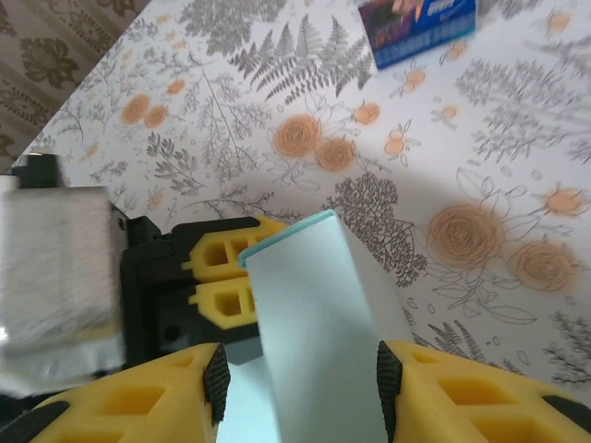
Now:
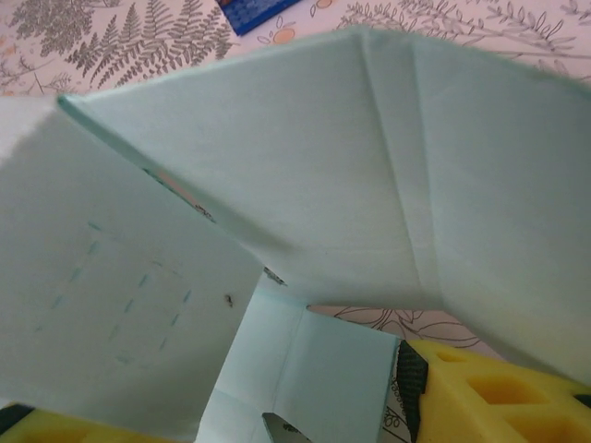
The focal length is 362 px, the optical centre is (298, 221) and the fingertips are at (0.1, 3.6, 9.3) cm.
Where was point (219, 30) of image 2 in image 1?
[361, 60]
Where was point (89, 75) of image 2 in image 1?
[249, 78]
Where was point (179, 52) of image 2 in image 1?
[326, 73]
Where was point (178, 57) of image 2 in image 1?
[325, 77]
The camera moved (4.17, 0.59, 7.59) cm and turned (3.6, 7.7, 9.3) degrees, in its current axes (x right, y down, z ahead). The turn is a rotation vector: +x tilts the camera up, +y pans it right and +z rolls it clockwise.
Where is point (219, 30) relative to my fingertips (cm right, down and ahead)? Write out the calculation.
Same point in image 1: (361, 60)
Lens distortion: small
Without the rotation = (361, 60) rotated by (-3.6, -7.7, -9.3) degrees = (287, 84)
Disparity in x = 287 − 219 = 68 px
Pixels from centre = 287 − 298 = -11 px
Depth = (focal length × move right − pixels from centre × move ahead) / disparity = (362 × 4.17 − (-11) × 7.59) / 68 = (1509.54 − (-83.49)) / 68 = 1593.03 / 68 = 23.4 cm
Right of the camera = (x − centre x) × depth / focal length = (219 − 298) × 23.4 / 362 = -5.1 cm
Down from the camera = (y − centre y) × depth / focal length = (30 − 221) × 23.4 / 362 = -12.3 cm
From the fingertips = (right, down, depth) − fingertips = (-5.1, -12.3, 23.4) − (0.1, 3.6, 9.3) = (-5.2, -15.9, 14.1) cm
Between the fingers? no
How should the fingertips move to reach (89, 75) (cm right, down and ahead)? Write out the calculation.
Same point in image 1: (249, 78)
Lens distortion: small
Without the rotation = (249, 78) rotated by (-3.6, -7.7, -9.3) degrees = (179, 113)
Disparity in x = 179 − 89 = 90 px
Pixels from centre = 179 − 298 = -119 px
Depth = (focal length × move right − pixels from centre × move ahead) / disparity = (362 × 4.17 − (-119) × 7.59) / 90 = (1509.54 − (-903.21)) / 90 = 2412.75 / 90 = 26.8 cm
Right of the camera ≈ -15.7 cm
Down from the camera ≈ -11.0 cm
From the fingertips = (right, down, depth) − fingertips = (-15.7, -11.0, 26.8) − (0.1, 3.6, 9.3) = (-15.8, -14.6, 17.5) cm
Between the fingers? no
